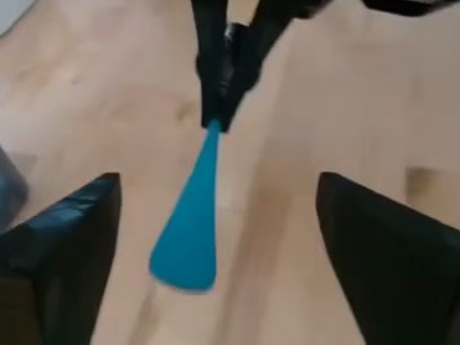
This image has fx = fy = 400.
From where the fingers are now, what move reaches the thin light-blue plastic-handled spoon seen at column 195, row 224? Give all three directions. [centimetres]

Left 0.5 cm, down 1.7 cm, forward 1.2 cm.

